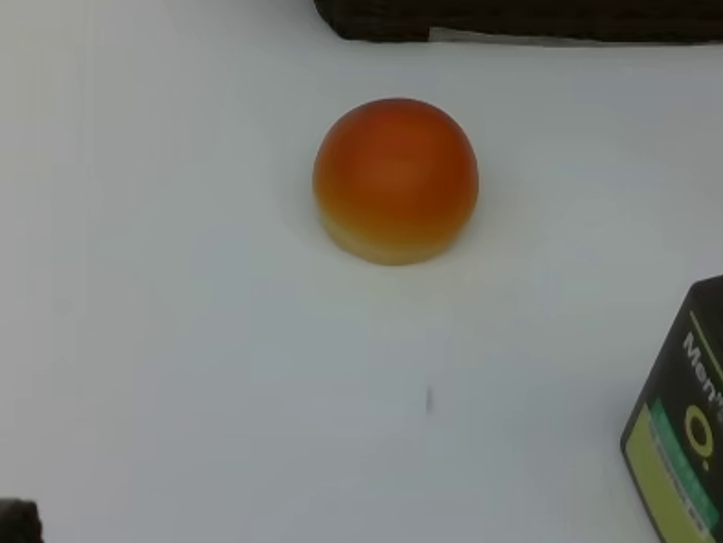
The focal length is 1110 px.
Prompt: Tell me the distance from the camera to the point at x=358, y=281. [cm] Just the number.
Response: 44.7

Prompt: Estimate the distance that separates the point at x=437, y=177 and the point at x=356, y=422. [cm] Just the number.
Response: 9.8

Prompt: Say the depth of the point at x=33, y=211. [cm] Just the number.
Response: 46.2

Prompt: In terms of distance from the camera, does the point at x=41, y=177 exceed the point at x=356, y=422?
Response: Yes

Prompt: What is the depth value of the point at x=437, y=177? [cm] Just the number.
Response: 42.3

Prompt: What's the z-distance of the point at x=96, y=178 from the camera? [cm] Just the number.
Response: 47.4

